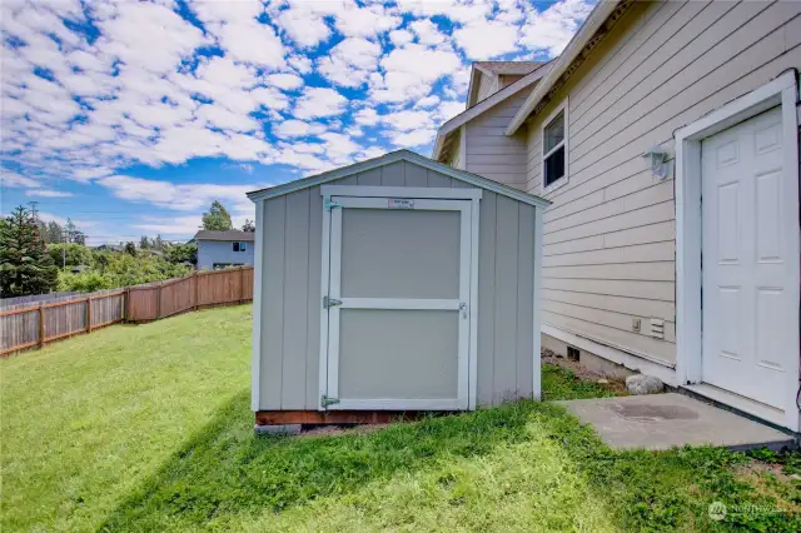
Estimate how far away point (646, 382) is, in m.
3.490
